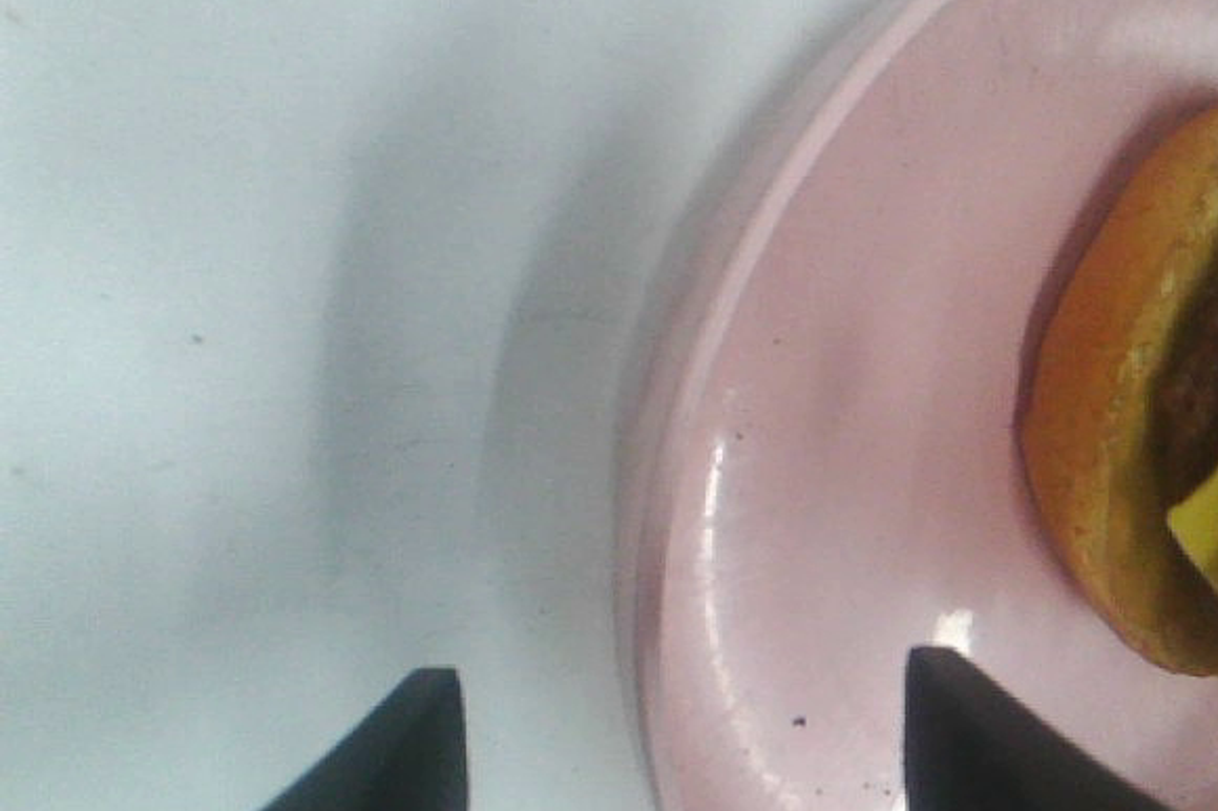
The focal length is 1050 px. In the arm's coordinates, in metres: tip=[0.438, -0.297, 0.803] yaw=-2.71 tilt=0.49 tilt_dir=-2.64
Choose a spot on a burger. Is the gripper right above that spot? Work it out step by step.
Burger: pixel (1183, 421)
Spot straight below the gripper: (520, 573)
Gap right in the image ~ 0.098 m
Gap up in the image ~ 0.021 m
Image right, in the arm's axes = (cos(yaw), sin(yaw)) = (cos(-2.71), sin(-2.71)) = (-0.908, -0.418)
Image up, in the arm's axes = (-sin(yaw), cos(yaw)) = (0.418, -0.908)
Move = gap right * image right + gap up * image up = 0.098 * (-0.908, -0.418) + 0.021 * (0.418, -0.908) = (-0.080, -0.060) m
Goal = tip + move = (0.438, -0.297) + (-0.080, -0.060) = (0.358, -0.357) m
Length of the move = sqrt((-0.080)**2 + (-0.060)**2) = 0.100 m
Lined up (within 0.02 m)? 0.100 >= 0.02, so no
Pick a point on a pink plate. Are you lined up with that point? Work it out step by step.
Pink plate: pixel (828, 515)
Spot straight below the gripper: (520, 573)
Gap right in the image ~ 0.055 m
Gap up in the image ~ 0.001 m
Image right, in the arm's axes = (cos(yaw), sin(yaw)) = (cos(-2.71), sin(-2.71)) = (-0.908, -0.418)
Image up, in the arm's axes = (-sin(yaw), cos(yaw)) = (0.418, -0.908)
Move = gap right * image right + gap up * image up = 0.055 * (-0.908, -0.418) + 0.001 * (0.418, -0.908) = (-0.050, -0.024) m
Goal = tip + move = (0.438, -0.297) + (-0.050, -0.024) = (0.388, -0.321) m
Length of the move = sqrt((-0.050)**2 + (-0.024)**2) = 0.055 m
Lined up (within 0.02 m)? 0.055 >= 0.02, so no
